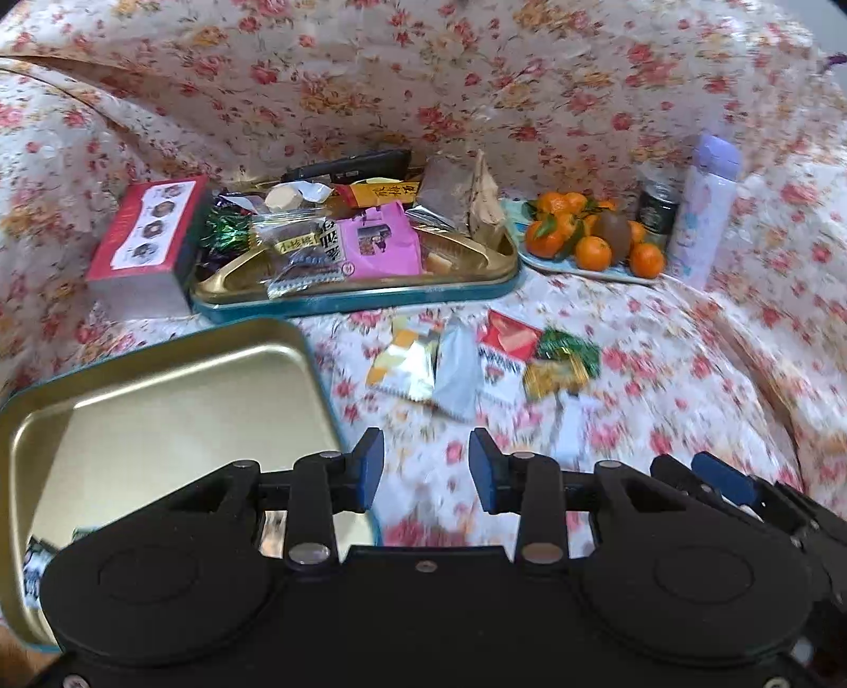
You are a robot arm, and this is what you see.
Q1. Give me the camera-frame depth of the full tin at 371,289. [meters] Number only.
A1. 0.322

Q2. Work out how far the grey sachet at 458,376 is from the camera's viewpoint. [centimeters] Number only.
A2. 27.8

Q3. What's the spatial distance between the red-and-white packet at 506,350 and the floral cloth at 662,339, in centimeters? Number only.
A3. 17.4

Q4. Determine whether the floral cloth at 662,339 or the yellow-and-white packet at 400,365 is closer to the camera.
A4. yellow-and-white packet

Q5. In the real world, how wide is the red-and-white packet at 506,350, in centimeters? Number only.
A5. 3.9

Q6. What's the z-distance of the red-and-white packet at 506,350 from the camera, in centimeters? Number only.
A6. 30.9

